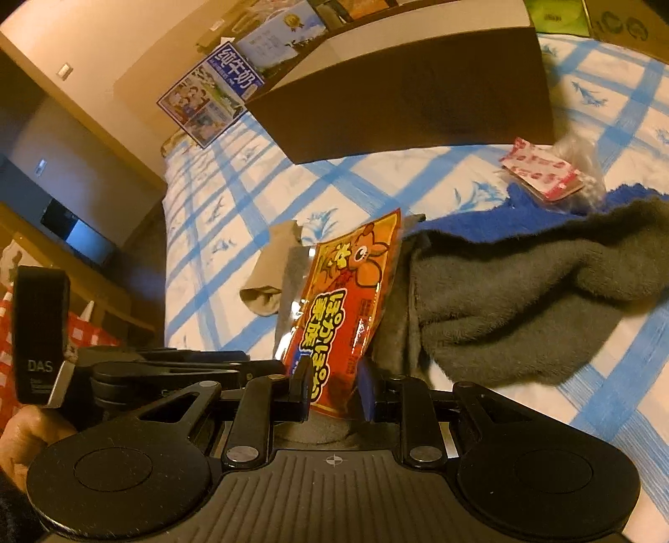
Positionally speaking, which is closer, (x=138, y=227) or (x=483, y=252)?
(x=483, y=252)

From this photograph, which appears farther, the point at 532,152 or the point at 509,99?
the point at 509,99

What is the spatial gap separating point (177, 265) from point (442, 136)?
0.43 meters

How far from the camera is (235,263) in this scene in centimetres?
36.7

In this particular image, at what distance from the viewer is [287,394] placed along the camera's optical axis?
0.09m

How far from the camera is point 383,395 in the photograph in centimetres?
8.9

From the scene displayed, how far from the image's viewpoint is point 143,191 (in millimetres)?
2364

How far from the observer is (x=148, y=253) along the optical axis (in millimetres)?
2210

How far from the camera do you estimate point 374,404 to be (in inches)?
3.40

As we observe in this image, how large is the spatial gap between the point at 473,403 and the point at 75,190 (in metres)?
3.25

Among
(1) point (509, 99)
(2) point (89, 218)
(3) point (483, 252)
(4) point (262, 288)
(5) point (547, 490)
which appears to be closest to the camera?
(5) point (547, 490)

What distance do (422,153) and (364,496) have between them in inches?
12.35

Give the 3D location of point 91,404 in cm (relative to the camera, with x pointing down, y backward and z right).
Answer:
(6.8, -13.2, -14.1)

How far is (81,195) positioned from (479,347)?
10.569 ft

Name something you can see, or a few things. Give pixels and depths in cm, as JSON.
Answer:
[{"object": "blue milk carton box", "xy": [209, 96], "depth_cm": 72.6}, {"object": "grey fleece cloth", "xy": [523, 301], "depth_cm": 13.8}]

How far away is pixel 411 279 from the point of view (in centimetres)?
19.1

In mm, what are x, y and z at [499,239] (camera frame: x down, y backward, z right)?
(-28, -157, 93)

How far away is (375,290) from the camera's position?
7.28 inches
